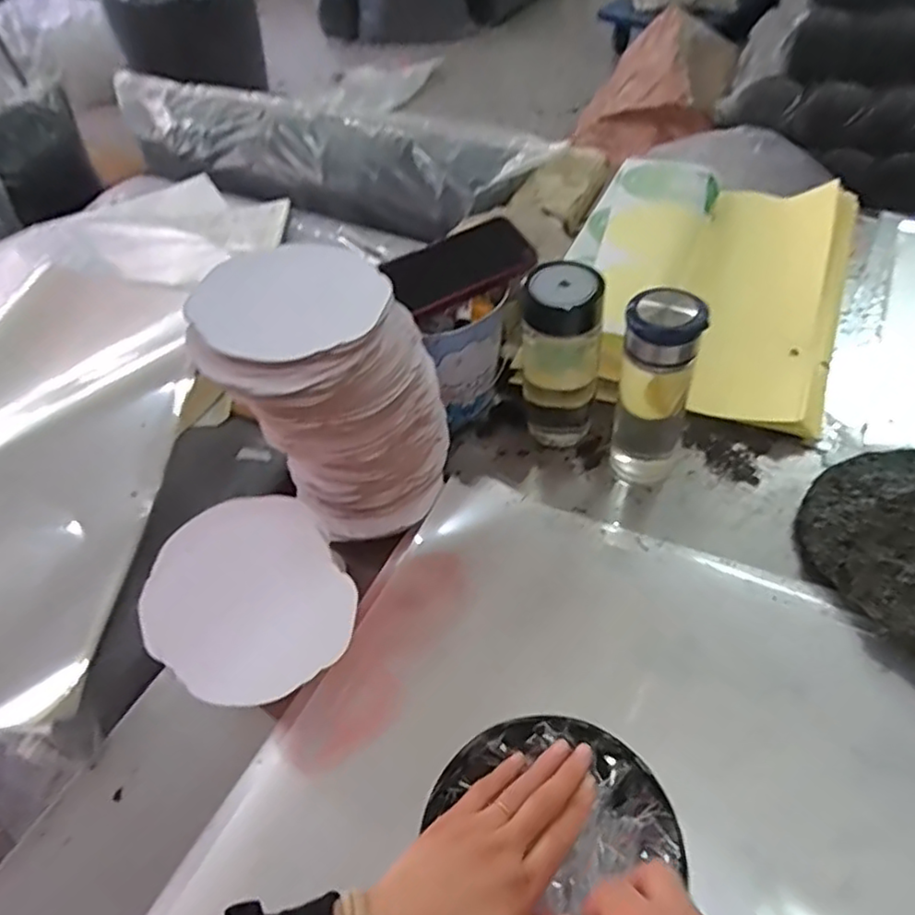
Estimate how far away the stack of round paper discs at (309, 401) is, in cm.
55.1
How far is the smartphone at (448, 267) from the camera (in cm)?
66.3
